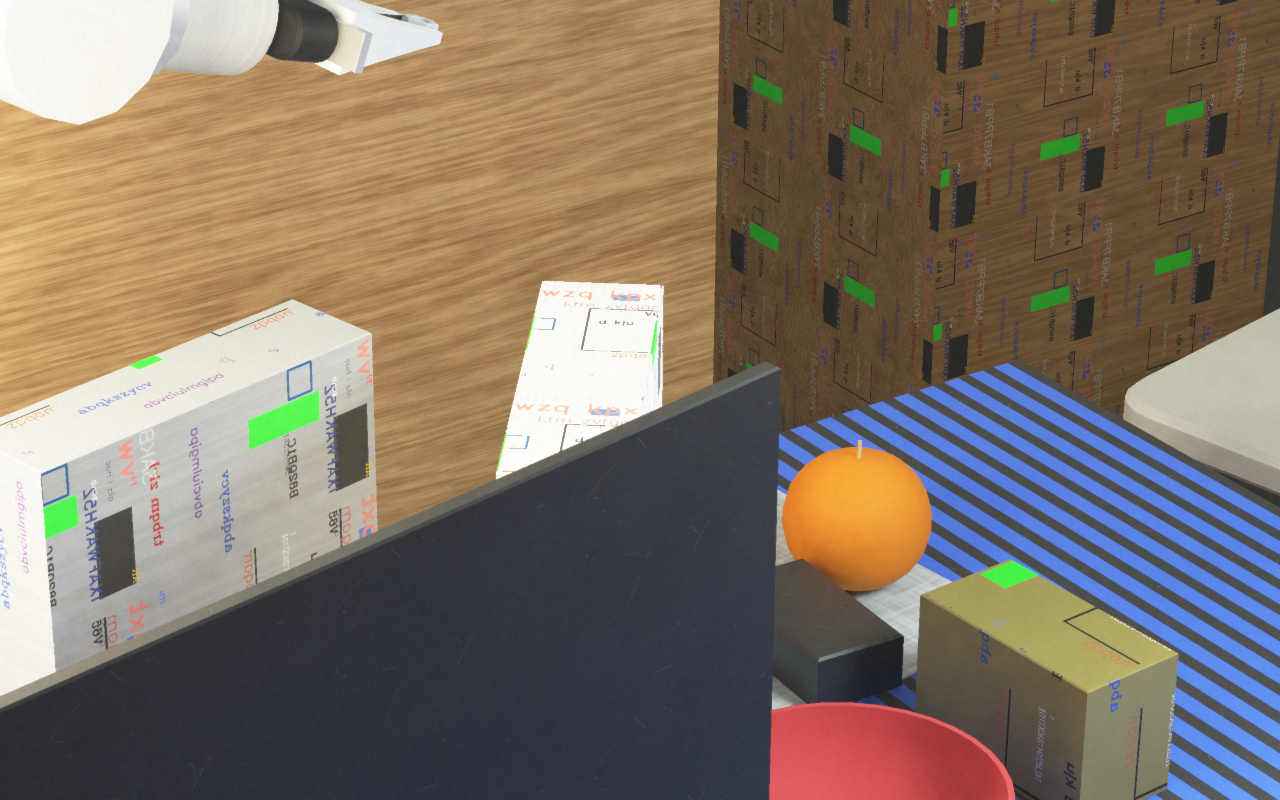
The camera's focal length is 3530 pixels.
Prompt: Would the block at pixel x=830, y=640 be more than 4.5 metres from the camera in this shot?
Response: No.

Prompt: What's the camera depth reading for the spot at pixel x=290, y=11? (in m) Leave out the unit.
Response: 1.61

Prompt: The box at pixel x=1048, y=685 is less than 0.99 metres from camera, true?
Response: No.

